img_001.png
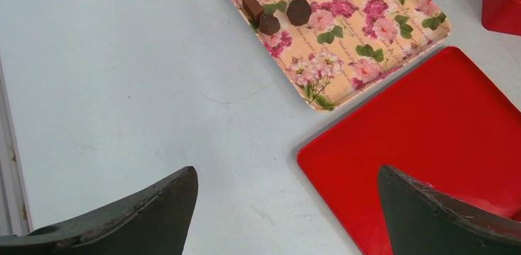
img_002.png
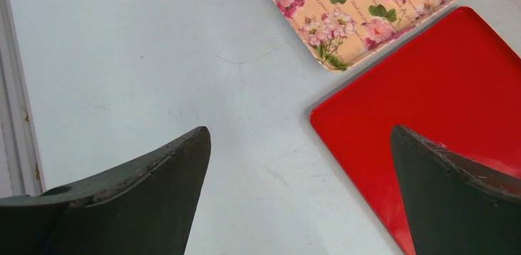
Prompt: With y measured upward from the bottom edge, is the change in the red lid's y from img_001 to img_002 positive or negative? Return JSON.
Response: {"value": "positive"}

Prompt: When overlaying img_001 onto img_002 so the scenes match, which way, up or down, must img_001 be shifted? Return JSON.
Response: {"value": "up"}

